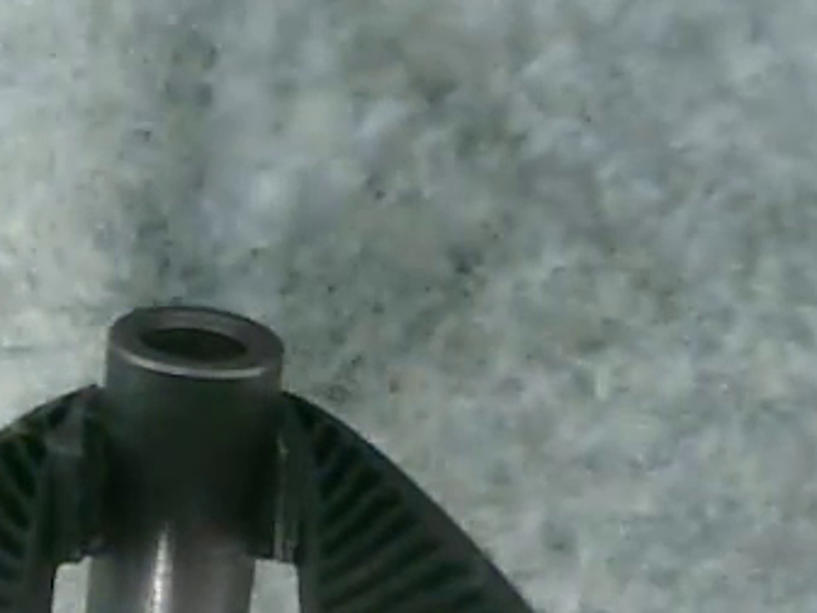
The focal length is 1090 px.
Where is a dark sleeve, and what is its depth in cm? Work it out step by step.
Location: (190, 405)
Endpoints: (104, 481), (281, 497)
Size in pixels = √((281 − 104)² + (497 − 481)²) = 178 px
Real size ≈ 1.9 cm
Distance from the camera = focal length × real size ÷ size in pixels = 1090 × 1.9 ÷ 178 = 11.6 cm
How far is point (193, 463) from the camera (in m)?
0.111
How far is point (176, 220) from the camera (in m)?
0.133
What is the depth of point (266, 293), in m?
0.134
